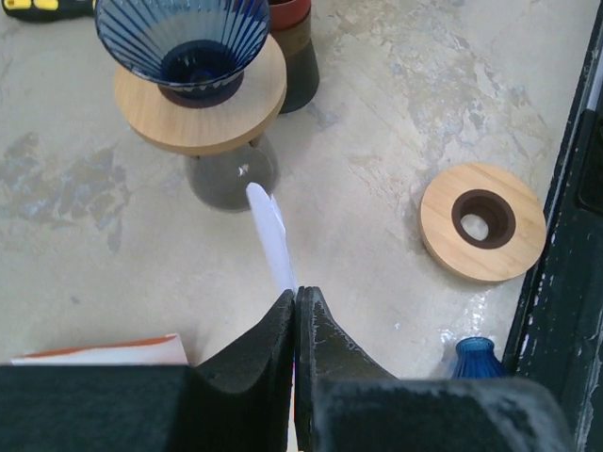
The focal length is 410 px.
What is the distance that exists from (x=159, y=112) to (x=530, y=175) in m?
0.37

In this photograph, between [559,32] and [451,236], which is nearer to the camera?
[451,236]

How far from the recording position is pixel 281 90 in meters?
0.28

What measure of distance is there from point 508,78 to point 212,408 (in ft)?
1.74

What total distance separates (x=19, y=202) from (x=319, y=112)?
31.5 centimetres

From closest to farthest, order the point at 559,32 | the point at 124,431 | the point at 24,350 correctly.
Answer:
the point at 124,431 < the point at 24,350 < the point at 559,32

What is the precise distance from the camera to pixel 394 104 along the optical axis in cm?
45.0

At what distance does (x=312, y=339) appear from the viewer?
0.308 ft

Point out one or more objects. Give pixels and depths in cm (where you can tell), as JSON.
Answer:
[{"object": "blue ribbed dripper", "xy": [183, 43], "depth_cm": 28.3}, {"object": "white paper coffee filter", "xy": [271, 237]}]

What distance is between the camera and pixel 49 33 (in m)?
0.49

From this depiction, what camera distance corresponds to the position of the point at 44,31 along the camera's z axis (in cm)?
49.1

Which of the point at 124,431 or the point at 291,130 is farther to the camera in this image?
the point at 291,130

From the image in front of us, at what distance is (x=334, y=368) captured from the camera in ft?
0.25

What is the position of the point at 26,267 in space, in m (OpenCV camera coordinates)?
(-0.252, 0.039, 0.383)

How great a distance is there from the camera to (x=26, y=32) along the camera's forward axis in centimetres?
49.1

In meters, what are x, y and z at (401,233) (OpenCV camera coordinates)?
(0.099, 0.007, 0.393)

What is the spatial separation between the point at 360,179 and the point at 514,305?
0.630 feet

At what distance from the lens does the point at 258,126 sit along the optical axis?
272 mm
